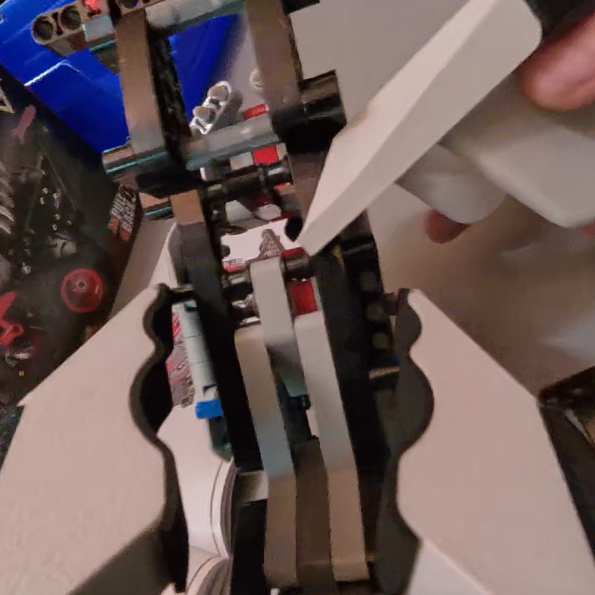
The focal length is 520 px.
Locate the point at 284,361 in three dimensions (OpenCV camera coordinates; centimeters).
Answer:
(-0.4, 1.8, 13.4)

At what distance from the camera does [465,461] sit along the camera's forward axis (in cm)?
8.0

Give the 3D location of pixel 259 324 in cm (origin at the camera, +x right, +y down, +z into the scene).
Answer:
(-1.0, 0.8, 13.3)

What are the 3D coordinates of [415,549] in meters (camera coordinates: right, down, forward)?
(0.016, 0.034, 0.067)

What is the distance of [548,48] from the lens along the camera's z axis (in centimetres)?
12.0

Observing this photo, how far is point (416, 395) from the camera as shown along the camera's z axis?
3.90 inches

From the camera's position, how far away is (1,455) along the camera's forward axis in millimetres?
79

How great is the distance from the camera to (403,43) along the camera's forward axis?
33.6 centimetres

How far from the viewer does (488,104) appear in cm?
12.4

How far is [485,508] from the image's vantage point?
0.07m

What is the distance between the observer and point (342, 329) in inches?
5.07

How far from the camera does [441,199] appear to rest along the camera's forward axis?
0.644 feet
